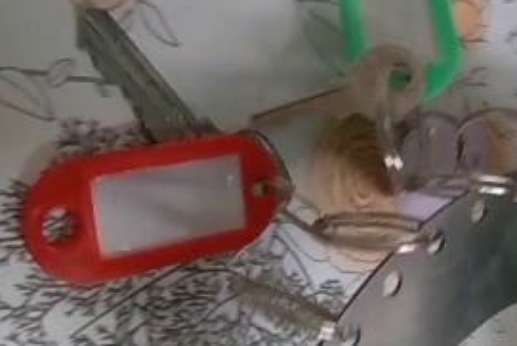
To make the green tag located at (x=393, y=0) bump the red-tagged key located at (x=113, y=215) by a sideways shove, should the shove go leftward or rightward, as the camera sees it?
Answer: leftward
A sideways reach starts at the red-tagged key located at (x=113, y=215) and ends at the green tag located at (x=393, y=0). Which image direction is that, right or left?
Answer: right
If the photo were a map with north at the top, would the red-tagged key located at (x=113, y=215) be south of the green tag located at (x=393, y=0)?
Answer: yes
